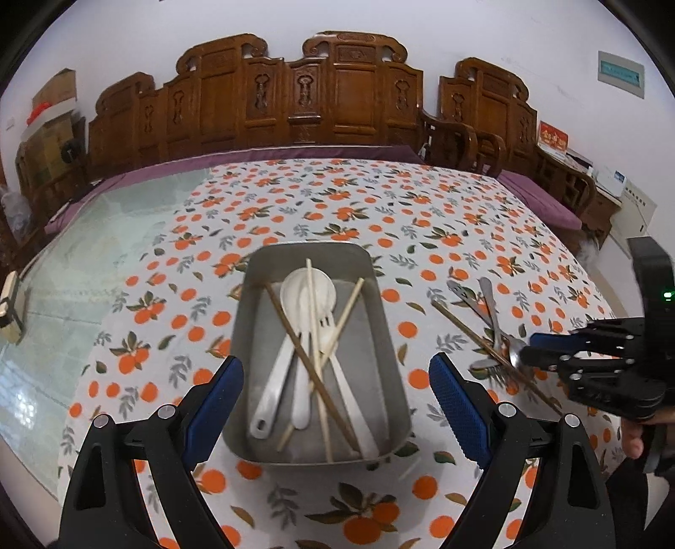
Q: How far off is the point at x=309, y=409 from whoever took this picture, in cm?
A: 18.8 cm
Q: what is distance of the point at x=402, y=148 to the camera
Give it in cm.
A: 111.8 cm
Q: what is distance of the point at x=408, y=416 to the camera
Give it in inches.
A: 6.0 in
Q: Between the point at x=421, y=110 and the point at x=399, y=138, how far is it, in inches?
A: 8.1 in
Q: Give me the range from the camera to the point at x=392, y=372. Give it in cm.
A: 19.6 cm
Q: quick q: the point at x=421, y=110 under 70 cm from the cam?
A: no
